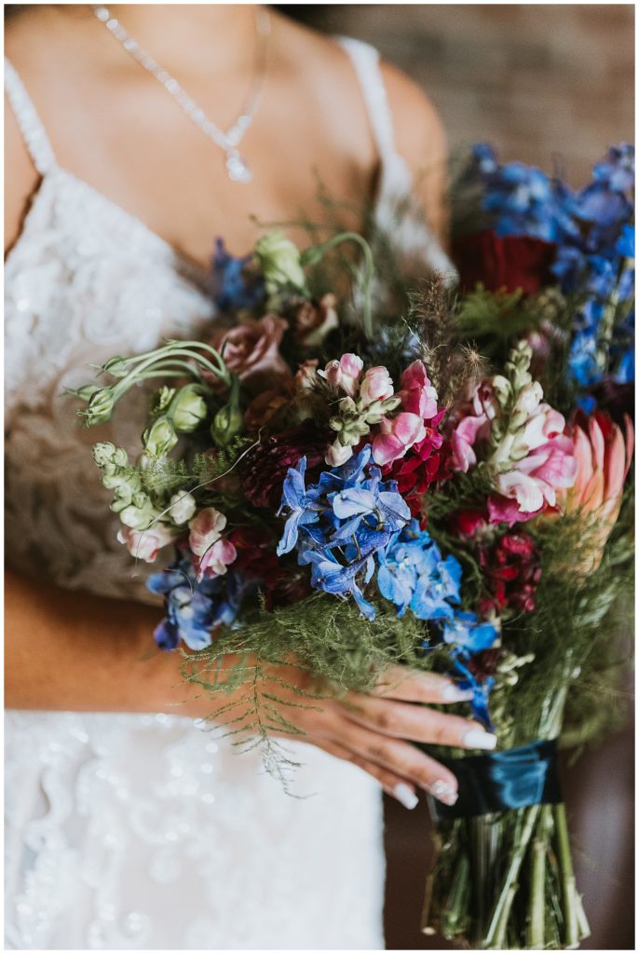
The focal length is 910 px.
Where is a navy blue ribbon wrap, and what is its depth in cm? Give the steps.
Pixel: (504, 781)
Edge pixels: (433, 800), (557, 765)
Apparent span = sqrt((557 - 433)^2 + (800 - 765)^2) = 129 px
Real span ≈ 7.6 cm
Depth = focal length * real span / apparent span = 910 * 7.6 / 129 = 53.6 cm
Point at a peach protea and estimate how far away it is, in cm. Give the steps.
Pixel: (598, 475)
Edge pixels: (591, 570), (604, 412)
Apparent span = sqrt((604 - 591)^2 + (570 - 412)^2) = 159 px
Real span ≈ 8.4 cm
Depth = focal length * real span / apparent span = 910 * 8.4 / 159 = 48.1 cm
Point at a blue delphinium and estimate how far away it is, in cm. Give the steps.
Pixel: (341, 524)
Edge pixels: (338, 593), (345, 464)
Apparent span = sqrt((345 - 338)^2 + (593 - 464)^2) = 129 px
Real span ≈ 5.6 cm
Depth = focal length * real span / apparent span = 910 * 5.6 / 129 = 39.5 cm
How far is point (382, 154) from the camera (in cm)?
76.7
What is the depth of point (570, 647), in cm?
52.9
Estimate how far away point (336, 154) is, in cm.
75.9
